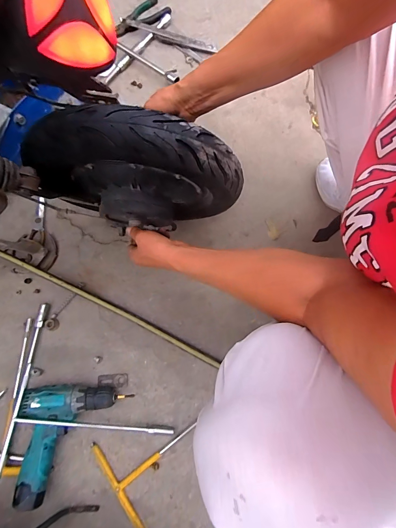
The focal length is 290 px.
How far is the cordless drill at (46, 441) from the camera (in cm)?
55.3
